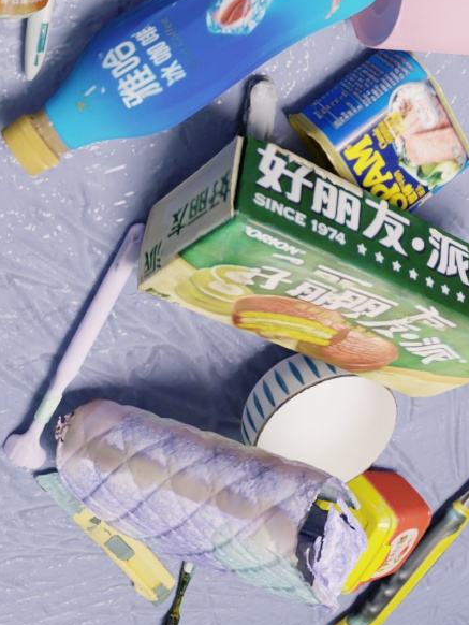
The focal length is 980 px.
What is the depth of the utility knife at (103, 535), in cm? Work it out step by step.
Edge pixels: (51, 471), (168, 598)
True size across the view ≈ 13.3 cm
Size in the image = sqrt((168 - 51)^2 + (598 - 471)^2) = 173 px
Distance = focal length * true size / size in the image = 980 * 13.3 / 173 = 75.3 cm
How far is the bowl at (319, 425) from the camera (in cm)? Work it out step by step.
Edge pixels: (251, 390), (388, 443)
True size across the view ≈ 10.9 cm
Size in the image = sqrt((388 - 251)^2 + (443 - 390)^2) = 147 px
Distance = focal length * true size / size in the image = 980 * 10.9 / 147 = 72.7 cm
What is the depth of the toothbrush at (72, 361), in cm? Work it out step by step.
Edge pixels: (143, 223), (9, 458)
True size across the view ≈ 17.5 cm
Size in the image = sqrt((143 - 9)^2 + (458 - 223)^2) = 271 px
Distance = focal length * true size / size in the image = 980 * 17.5 / 271 = 63.3 cm
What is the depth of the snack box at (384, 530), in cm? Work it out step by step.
Edge pixels: (377, 468), (377, 579)
True size across the view ≈ 9.4 cm
Size in the image = 579 - 468 = 111 px
Distance = focal length * true size / size in the image = 980 * 9.4 / 111 = 83.0 cm
